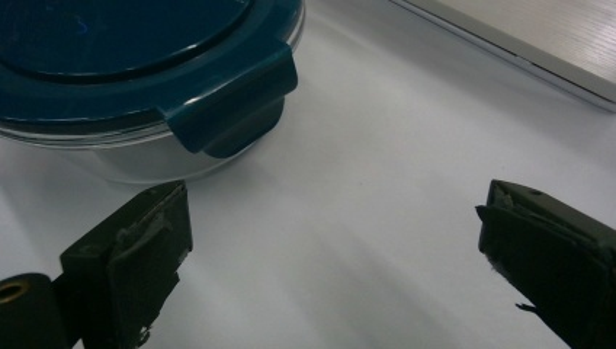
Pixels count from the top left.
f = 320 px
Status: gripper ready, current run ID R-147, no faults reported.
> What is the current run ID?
The current run ID is R-147.
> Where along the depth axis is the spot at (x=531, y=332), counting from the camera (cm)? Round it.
13 cm
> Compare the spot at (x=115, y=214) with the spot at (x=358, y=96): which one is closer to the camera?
The spot at (x=115, y=214)
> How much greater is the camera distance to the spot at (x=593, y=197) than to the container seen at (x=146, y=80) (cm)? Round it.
5 cm
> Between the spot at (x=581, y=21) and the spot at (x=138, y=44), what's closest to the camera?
The spot at (x=138, y=44)
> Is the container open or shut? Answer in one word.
Shut
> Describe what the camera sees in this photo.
A clear round container with a dark blue lid sits on a white surface at the upper left. Two dark, worn gripper fingers reach in from the lower left and right edges. Part of a pale, flat object with a wood-like grain shows in the upper right corner.
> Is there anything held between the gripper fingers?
No, nothing.
